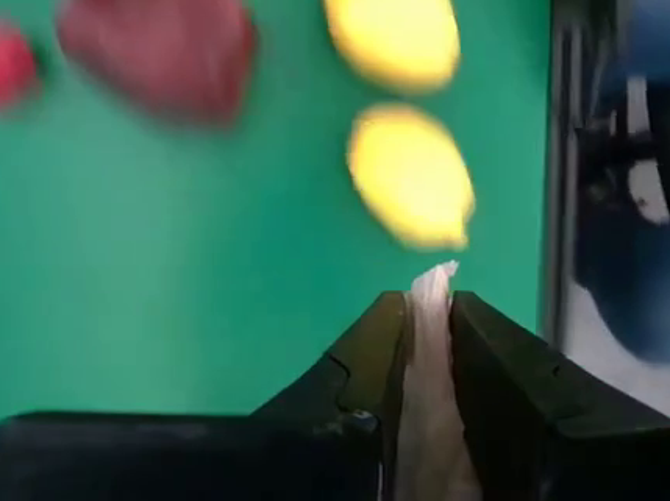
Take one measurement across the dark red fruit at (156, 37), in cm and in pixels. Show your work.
Real span ≈ 7.5 cm
Endpoints: (59, 11), (250, 63)
Span in the image = √((250 − 59)² + (63 − 11)²) = 198 px
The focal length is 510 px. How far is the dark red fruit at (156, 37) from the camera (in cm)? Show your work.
Distance from the camera = focal length × real span ÷ span in the image = 510 × 7.5 ÷ 198 = 19.3 cm
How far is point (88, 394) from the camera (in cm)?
23.7
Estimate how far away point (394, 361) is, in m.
0.07
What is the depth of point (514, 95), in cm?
28.3
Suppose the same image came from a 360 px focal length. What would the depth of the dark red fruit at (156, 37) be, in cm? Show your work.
Distance from the camera = focal length × real span ÷ span in the image = 360 × 7.5 ÷ 198 = 13.6 cm
